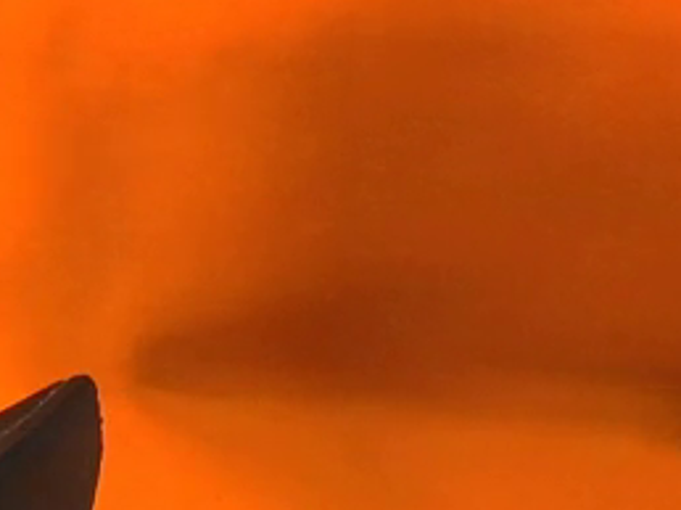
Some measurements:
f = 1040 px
Q: How far does the camera sit from the spot at pixel (141, 93)?
A: Looks like 143 millimeters.
Q: Can you tell how far the spot at pixel (481, 51) is from the camera?
A: Roughly 132 millimeters from the viewpoint.
Q: Taking depth into account, what's the distance between the spot at pixel (91, 25) and the spot at pixel (360, 136)?
A: Close to 38 millimeters.
Q: how far is the spot at pixel (384, 328) from the spot at pixel (494, 101) in real life
A: approx 38 millimeters
